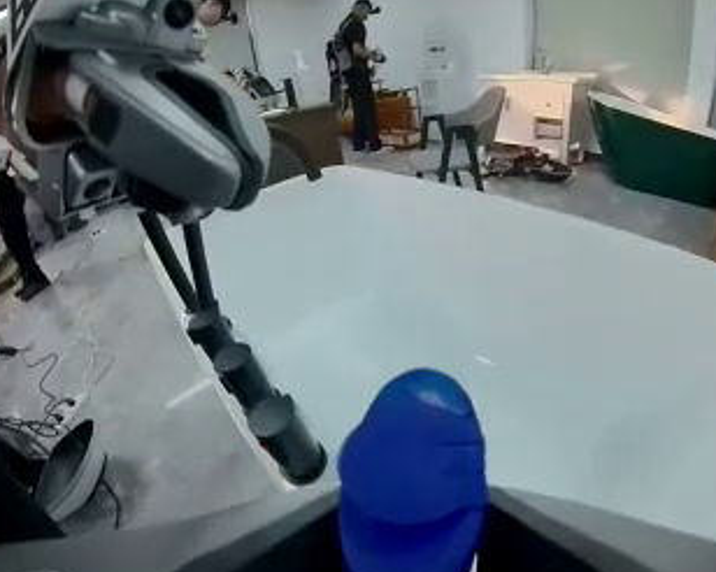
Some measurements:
In this picture, how far from the camera is the spot at pixel 259,254? Roughly is fine. Reply in plain English. That's 4 ft.
Does the spot at pixel 303,331 appear deeper in the image than the spot at pixel 119,291? Answer yes or no. no
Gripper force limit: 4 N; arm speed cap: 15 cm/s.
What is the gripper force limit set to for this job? The gripper force limit is 4 N.
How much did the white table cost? Can't tell from the photo.
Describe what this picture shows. A gripper with a blue fingertip is over a large white table, with black cylinders along the table's edge and people, chairs and furniture in the room behind.
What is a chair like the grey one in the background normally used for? Sitting on.
